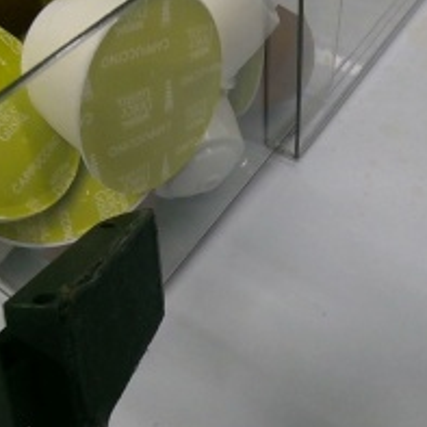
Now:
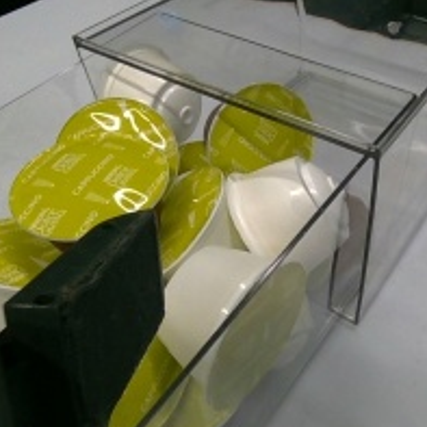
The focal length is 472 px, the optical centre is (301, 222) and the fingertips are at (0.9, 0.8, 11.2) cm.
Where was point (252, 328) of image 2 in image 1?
[143, 75]
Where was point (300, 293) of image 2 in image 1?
[215, 66]
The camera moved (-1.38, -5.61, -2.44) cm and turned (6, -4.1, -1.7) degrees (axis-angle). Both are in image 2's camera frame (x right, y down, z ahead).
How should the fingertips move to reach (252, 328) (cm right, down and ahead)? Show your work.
Same point in image 1: (143, 75)
Lens distortion: small
Corrected for the turn = (143, 75) rotated by (-6, 4.1, 1.7) degrees = (187, 126)
Disparity in y = 126 − 328 = -202 px
Pixels from centre = 126 − 222 = -96 px
Depth = (focal length × move down − pixels from centre × move ahead) / disparity = (472 × (-5.61) − (-96) × (-2.44)) / (-202) = (-2647.92 − 234.24) / (-202) = -2882.16 / (-202) = 14.3 cm
Right of the camera = (x − centre x) × depth / focal length = (252 − 301) × 14.3 / 472 = -1.5 cm
Down from the camera = (y − centre y) × depth / focal length = (328 − 222) × 14.3 / 472 = 3.2 cm
From the fingertips = (right, down, depth) − fingertips = (-1.5, 3.2, 14.3) − (0.9, 0.8, 11.2) = (-2.4, 2.4, 3.1) cm
Would closing now pinch that exact spot? no
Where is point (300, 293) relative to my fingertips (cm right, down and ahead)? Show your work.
Same point in image 1: (215, 66)
Lens distortion: small
Corrected for the turn = (215, 66) rotated by (-6, 4.1, 1.7) degrees = (255, 119)
Disparity in y = 119 − 293 = -174 px
Pixels from centre = 119 − 222 = -103 px
Depth = (focal length × move down − pixels from centre × move ahead) / disparity = (472 × (-5.61) − (-103) × (-2.44)) / (-174) = (-2647.92 − 251.32) / (-174) = -2899.24 / (-174) = 16.7 cm
Right of the camera = (x − centre x) × depth / focal length = (300 − 301) × 16.7 / 472 = 0.0 cm
Down from the camera = (y − centre y) × depth / focal length = (293 − 222) × 16.7 / 472 = 2.5 cm
From the fingertips = (right, down, depth) − fingertips = (0.0, 2.5, 16.7) − (0.9, 0.8, 11.2) = (-0.9, 1.7, 5.5) cm
Would closing now pinch that exact spot? no
